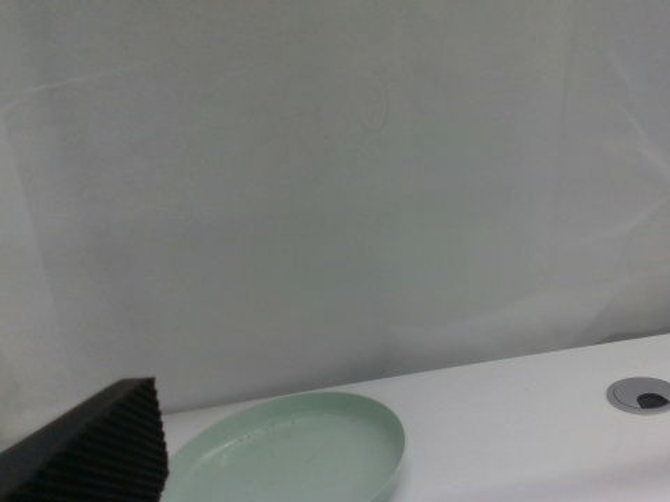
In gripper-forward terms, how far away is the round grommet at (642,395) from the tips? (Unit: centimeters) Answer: The round grommet at (642,395) is 34.5 cm ahead.
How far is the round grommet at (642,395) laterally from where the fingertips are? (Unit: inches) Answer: Just about 7.4 in right.
